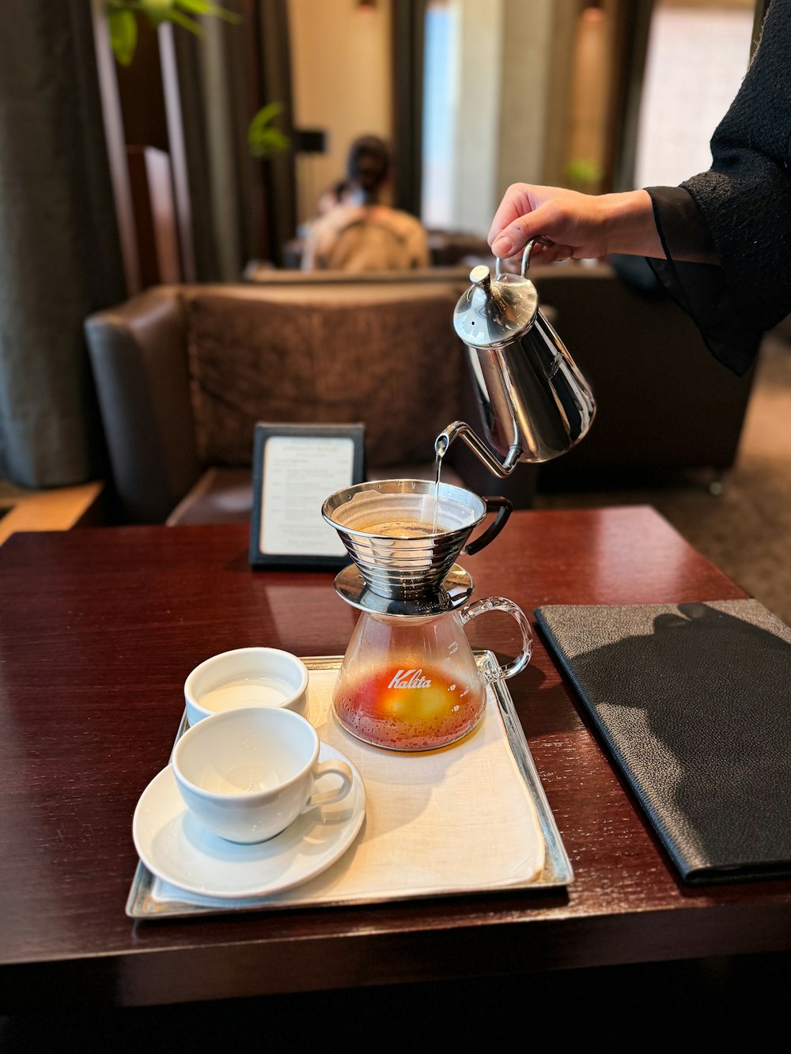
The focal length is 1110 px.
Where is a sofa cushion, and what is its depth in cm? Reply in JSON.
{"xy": [324, 368], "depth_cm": 203.0}
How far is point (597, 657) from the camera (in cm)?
93.5
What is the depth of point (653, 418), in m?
2.794
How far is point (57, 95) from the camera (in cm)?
161.1
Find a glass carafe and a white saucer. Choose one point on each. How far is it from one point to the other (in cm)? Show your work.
Glass carafe: pixel (419, 677), depth: about 81.2 cm
White saucer: pixel (236, 861), depth: about 70.4 cm
Offset in the image plane: about 15.7 cm
Depth offset = 81.2 - 70.4 = 10.8 cm
Straight-line distance = sqrt(offset in the image plane^2 + depth offset^2) = sqrt(15.7^2 + 10.8^2) = 19.1 cm
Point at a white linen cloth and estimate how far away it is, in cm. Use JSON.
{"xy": [418, 821], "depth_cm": 74.3}
